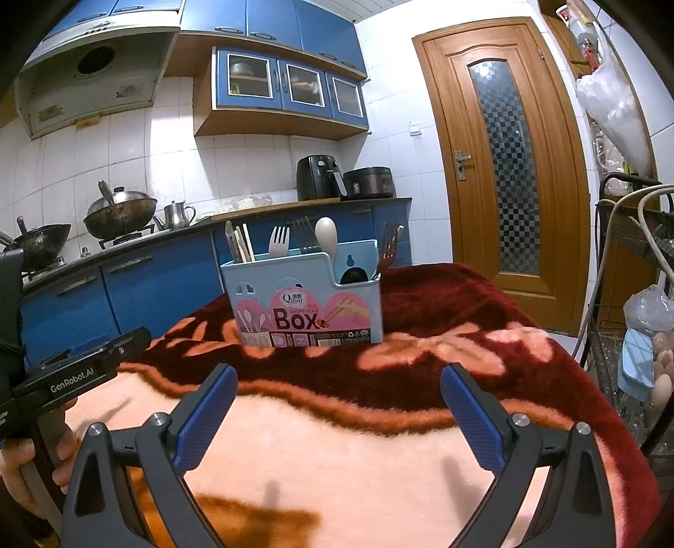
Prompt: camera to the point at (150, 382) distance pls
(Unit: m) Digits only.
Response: 0.238

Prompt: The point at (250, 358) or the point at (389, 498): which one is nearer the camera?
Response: point at (389, 498)

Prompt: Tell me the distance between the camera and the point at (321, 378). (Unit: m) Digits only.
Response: 0.226

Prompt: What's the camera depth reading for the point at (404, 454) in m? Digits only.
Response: 0.133

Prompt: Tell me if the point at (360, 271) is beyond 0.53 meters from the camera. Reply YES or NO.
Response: NO.

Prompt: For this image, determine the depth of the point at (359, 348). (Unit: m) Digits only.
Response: 0.274

